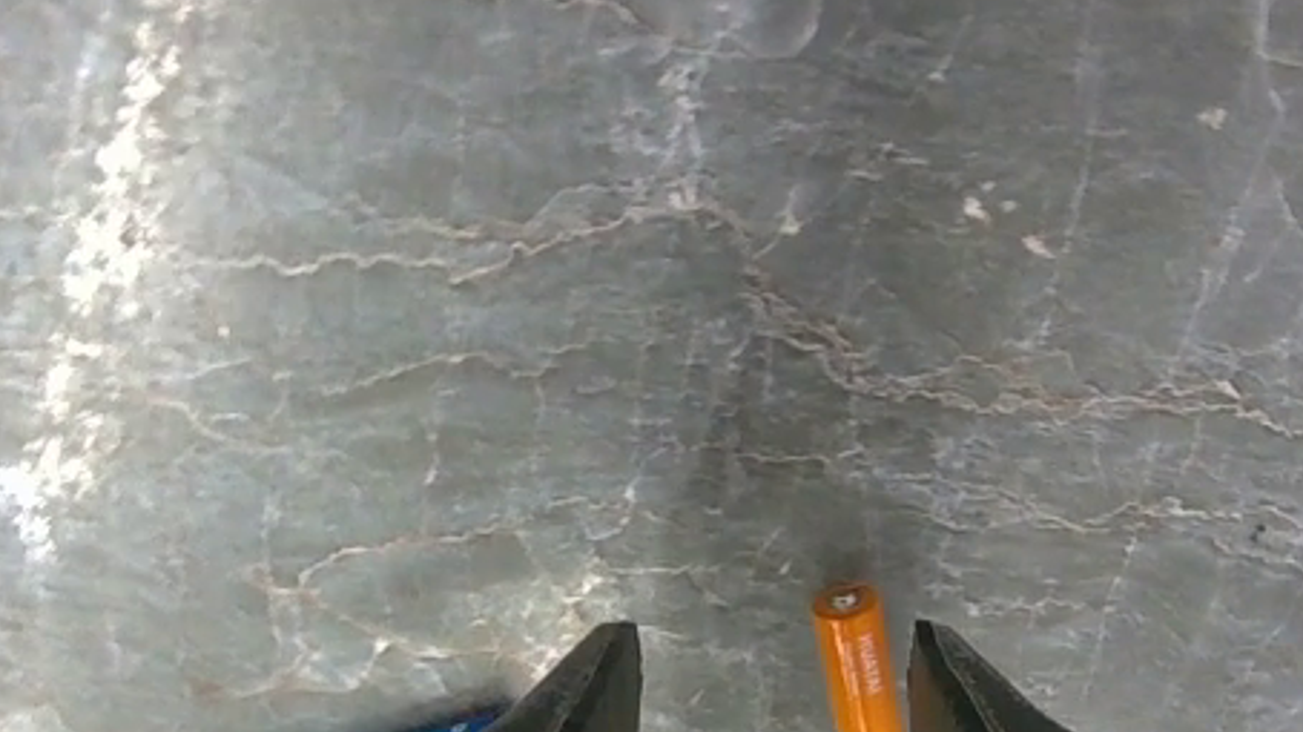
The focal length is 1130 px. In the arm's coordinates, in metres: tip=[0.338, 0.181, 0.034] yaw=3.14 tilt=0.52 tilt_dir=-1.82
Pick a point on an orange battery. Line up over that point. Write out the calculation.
Orange battery: pixel (853, 632)
Where the gripper would land: (750, 577)
Offset right in the image ≈ 0.014 m
Offset up in the image ≈ -0.007 m
Image right, in the arm's axes = (cos(yaw), sin(yaw)) = (cos(3.14), sin(3.14)) = (-1.000, 0.002)
Image up, in the arm's axes = (-sin(yaw), cos(yaw)) = (-0.002, -1.000)
Move = offset right × image right + offset up × image up = 0.014 × (-1.000, 0.002) + (-0.007) × (-0.002, -1.000) = (-0.014, 0.007) m
Goal = tip + move = (0.338, 0.181) + (-0.014, 0.007) = (0.324, 0.188) m
Length of the move = √((-0.014)² + 0.007²) = 0.016 m
Already lined up (within 0.02 m)? 0.016 < 0.02, so yes
